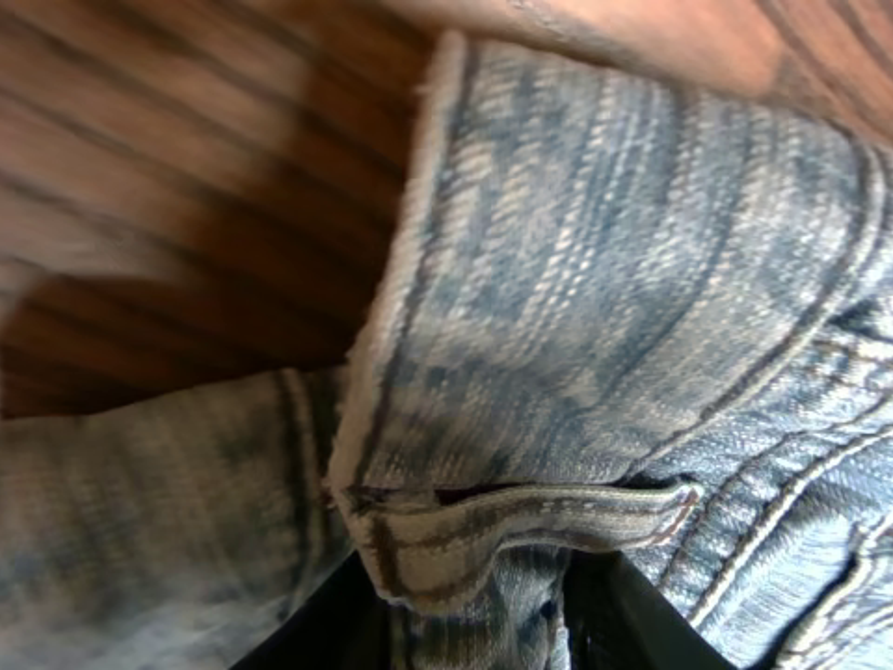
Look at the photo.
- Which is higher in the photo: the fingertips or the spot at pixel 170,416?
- The spot at pixel 170,416 is higher in the photo.
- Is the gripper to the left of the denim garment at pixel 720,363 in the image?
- yes
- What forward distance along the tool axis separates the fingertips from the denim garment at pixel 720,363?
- 6 mm along the approach axis.
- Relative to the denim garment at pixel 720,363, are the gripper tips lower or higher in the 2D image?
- The gripper tips are lower in the 2D image.
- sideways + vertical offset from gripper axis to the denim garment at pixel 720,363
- Move the gripper 34 mm to the right and 30 mm up.
